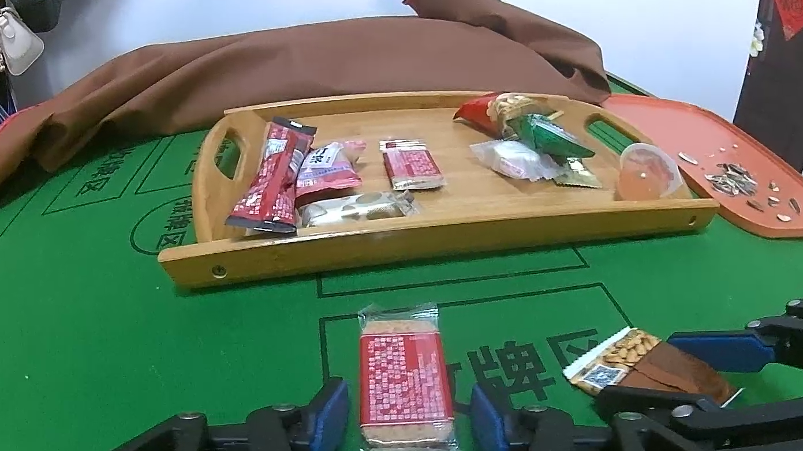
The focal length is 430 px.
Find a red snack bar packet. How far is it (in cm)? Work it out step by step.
Position in the image: (407, 383)
Edges: (360, 387), (449, 378)
Apparent size = √((449 - 360)² + (387 - 378)²) = 89 px
True size ≈ 3.5 cm
Distance = focal length · true size / apparent size = 430 · 3.5 / 89 = 16.9 cm
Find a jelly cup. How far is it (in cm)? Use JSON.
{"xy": [646, 175], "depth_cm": 26.9}
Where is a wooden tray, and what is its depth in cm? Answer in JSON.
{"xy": [473, 244], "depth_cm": 23.9}
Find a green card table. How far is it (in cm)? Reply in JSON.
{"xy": [98, 325], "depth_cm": 19.4}
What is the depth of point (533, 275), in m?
0.24
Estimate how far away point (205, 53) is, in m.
0.39
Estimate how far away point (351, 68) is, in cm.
43.0
